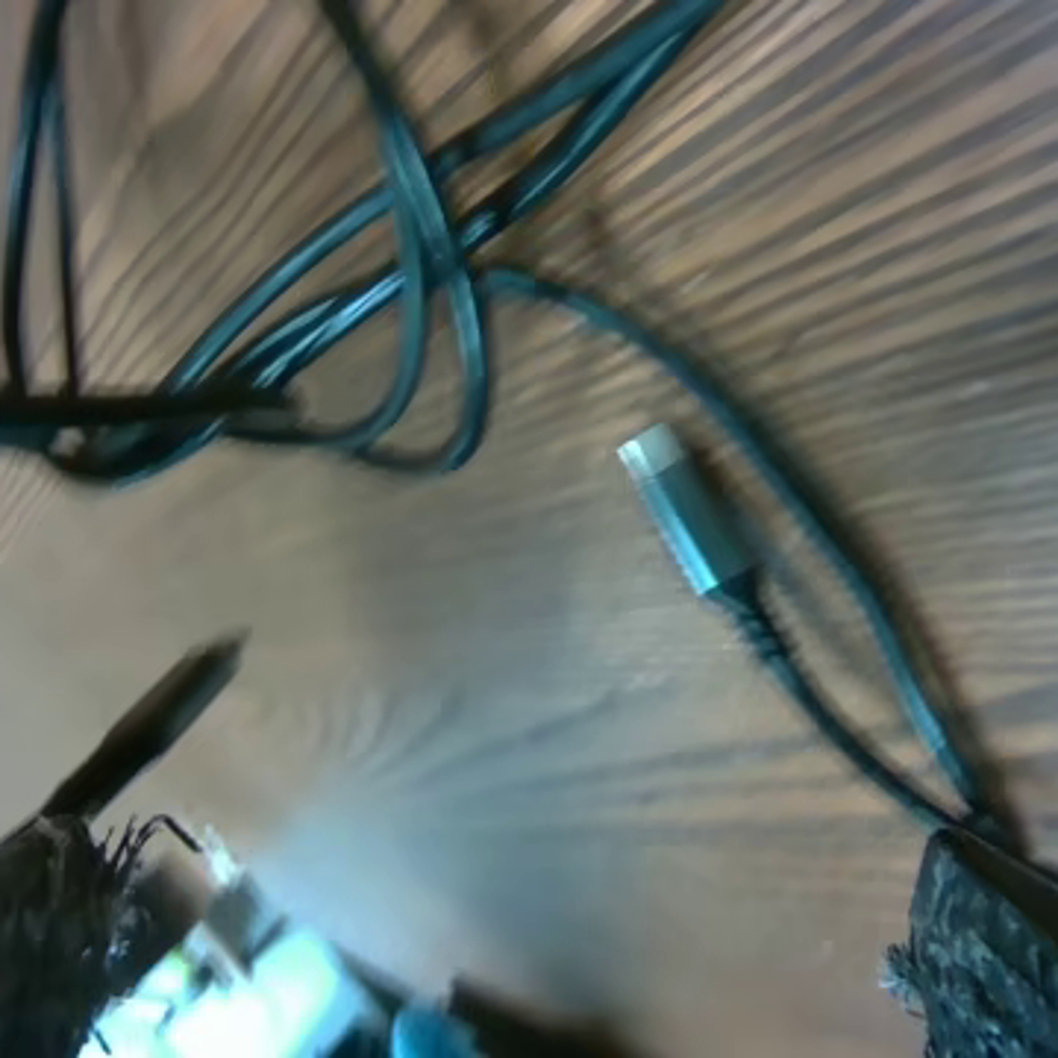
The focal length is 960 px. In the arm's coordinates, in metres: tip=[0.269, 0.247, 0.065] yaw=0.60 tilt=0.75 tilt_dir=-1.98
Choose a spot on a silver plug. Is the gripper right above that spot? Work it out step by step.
Silver plug: at (671, 506)
Spot straight below the gripper: (862, 468)
Offset right in the image ≈ -0.026 m
Offset up in the image ≈ -0.020 m
Image right, in the arm's axes = (cos(yaw), sin(yaw)) = (cos(0.60), sin(0.60)) = (0.825, 0.565)
Image up, in the arm's axes = (-sin(yaw), cos(yaw)) = (-0.565, 0.825)
Move = offset right · image right + offset up · image up = -0.026 · (0.825, 0.565) + (-0.020) · (-0.565, 0.825) = (-0.010, -0.031) m
Target = tip + move = (0.269, 0.247) + (-0.010, -0.031) = (0.259, 0.216) m
Distance to move = √((-0.010)² + (-0.031)²) = 0.033 m
Lined up (within 0.02 m)? 0.033 ≥ 0.02, so no
